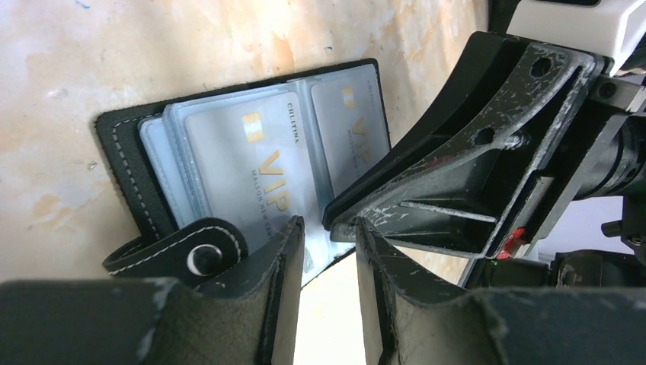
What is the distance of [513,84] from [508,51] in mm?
26

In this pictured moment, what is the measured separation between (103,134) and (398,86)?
0.613ft

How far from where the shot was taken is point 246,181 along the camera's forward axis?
13.2 centimetres

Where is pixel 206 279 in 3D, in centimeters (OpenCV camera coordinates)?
(-3.9, 3.1, 10.3)

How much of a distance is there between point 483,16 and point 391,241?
32.6cm

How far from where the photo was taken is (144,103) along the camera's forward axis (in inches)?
4.36

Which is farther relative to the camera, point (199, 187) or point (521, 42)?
point (521, 42)

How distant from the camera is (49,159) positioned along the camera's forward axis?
0.305ft

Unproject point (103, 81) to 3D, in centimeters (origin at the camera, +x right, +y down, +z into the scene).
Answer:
(-7.0, -3.1, 10.1)

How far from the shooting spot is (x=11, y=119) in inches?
3.41

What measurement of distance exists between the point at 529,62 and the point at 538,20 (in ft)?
0.12

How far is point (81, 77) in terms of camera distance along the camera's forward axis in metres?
0.10

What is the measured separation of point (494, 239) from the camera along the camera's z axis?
159mm

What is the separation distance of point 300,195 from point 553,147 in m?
0.11

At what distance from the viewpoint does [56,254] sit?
0.313ft

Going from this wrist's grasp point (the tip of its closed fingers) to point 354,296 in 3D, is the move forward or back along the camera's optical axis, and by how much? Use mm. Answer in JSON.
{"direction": "forward", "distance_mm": 62}

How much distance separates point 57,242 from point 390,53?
0.21 metres

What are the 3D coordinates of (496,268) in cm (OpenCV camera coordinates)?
(19.7, 10.1, 38.3)

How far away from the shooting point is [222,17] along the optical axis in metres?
0.13

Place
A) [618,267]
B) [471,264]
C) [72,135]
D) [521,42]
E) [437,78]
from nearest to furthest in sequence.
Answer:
1. [72,135]
2. [521,42]
3. [437,78]
4. [618,267]
5. [471,264]

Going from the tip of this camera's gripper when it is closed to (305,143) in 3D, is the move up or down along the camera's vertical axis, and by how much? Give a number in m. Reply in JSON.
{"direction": "up", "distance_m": 0.038}

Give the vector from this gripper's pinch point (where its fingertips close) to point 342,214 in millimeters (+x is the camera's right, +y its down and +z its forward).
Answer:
(7, -4, 6)

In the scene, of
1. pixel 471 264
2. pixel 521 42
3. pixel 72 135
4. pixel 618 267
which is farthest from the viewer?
pixel 471 264

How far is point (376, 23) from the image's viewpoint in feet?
0.68

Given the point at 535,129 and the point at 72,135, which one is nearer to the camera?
the point at 72,135

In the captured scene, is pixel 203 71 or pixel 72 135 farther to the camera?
pixel 203 71

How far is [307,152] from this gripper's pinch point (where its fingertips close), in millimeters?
36
